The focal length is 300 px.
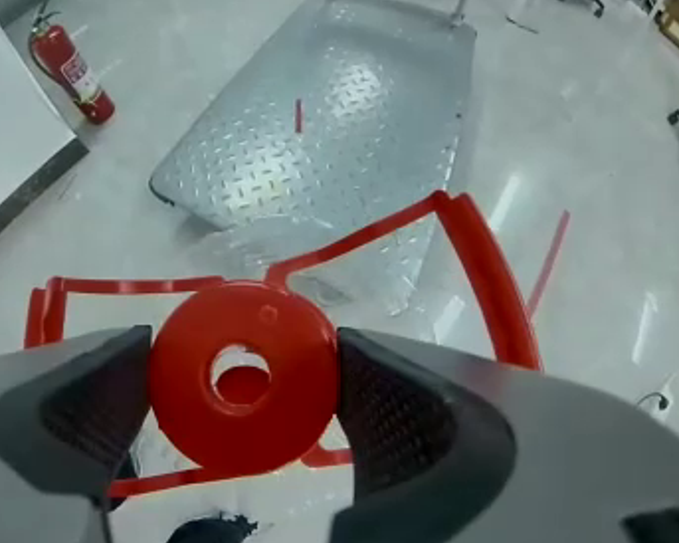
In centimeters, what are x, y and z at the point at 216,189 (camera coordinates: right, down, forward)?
(-26.6, -17.4, 60.2)

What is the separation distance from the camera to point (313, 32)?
76.2 centimetres

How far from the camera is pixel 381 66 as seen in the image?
75.1 centimetres

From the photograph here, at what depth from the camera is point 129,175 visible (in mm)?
763

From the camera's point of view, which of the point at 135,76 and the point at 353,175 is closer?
the point at 353,175

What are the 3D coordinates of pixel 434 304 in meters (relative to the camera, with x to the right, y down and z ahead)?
(0.237, 0.085, 0.793)

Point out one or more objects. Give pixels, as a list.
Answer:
- round red cap [244, 377]

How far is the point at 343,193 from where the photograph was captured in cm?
63.9

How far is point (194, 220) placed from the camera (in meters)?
0.764

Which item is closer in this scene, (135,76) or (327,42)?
(327,42)

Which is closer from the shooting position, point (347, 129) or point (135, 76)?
point (347, 129)

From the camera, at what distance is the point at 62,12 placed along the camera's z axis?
92.9cm

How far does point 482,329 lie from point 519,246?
27.1 centimetres

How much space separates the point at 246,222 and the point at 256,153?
0.178m

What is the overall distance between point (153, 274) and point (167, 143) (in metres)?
0.449

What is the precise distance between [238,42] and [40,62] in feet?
2.611

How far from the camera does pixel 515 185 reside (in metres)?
0.922

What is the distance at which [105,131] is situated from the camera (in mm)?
782
